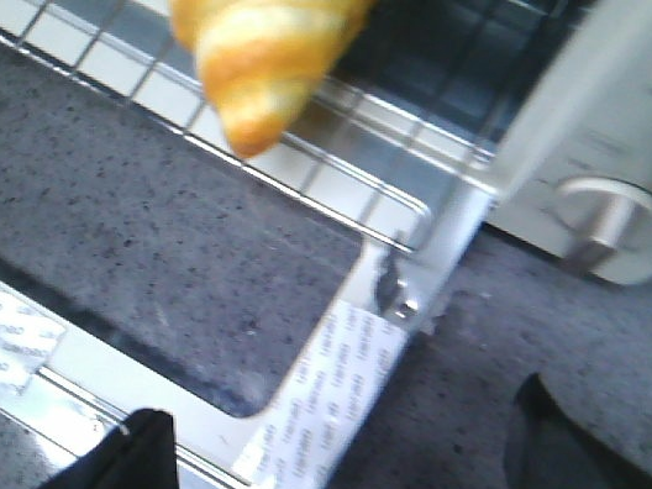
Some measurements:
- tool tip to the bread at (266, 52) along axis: 9 cm.
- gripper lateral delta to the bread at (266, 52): Left: 2 cm.
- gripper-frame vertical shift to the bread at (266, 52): Up: 7 cm.
